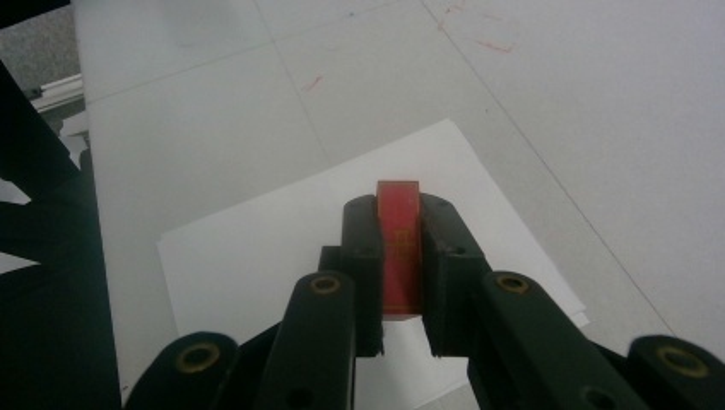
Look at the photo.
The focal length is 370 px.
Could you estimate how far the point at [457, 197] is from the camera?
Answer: 16.7 centimetres
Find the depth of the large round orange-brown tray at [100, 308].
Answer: Large round orange-brown tray not visible
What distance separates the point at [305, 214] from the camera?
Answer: 16.6 centimetres
